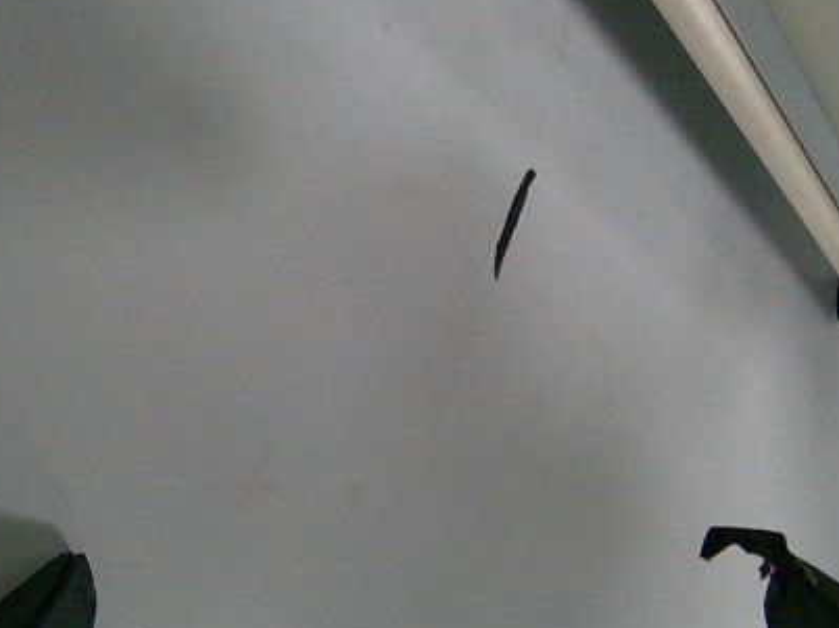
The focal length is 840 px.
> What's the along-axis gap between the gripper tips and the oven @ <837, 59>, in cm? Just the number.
7.6
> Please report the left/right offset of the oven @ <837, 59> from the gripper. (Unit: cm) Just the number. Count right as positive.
7.9
